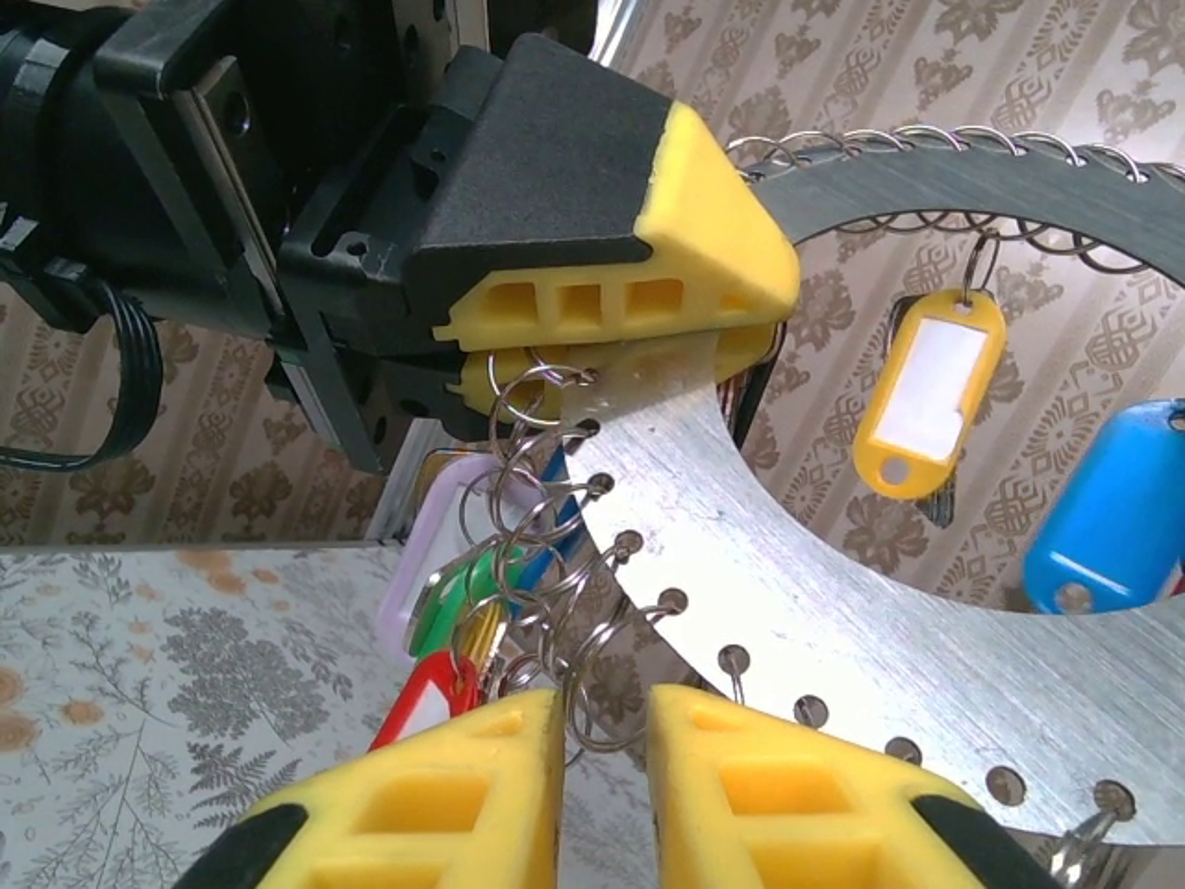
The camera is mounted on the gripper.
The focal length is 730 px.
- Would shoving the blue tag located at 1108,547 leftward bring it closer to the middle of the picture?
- yes
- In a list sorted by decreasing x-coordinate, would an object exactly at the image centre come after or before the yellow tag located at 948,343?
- after
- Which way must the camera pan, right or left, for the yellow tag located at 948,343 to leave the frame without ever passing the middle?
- left
